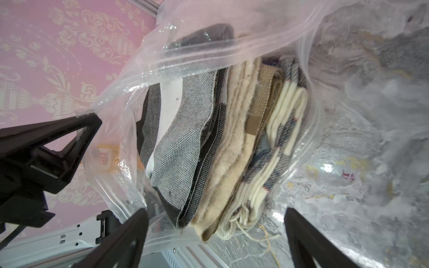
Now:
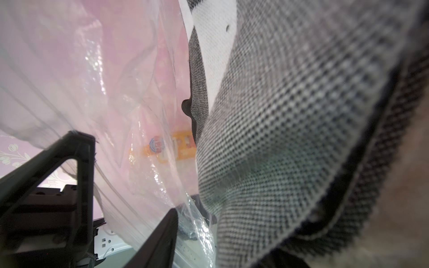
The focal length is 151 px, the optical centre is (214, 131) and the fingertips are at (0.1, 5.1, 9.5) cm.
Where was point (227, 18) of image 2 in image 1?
[177, 95]
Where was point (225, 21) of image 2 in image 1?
[176, 96]
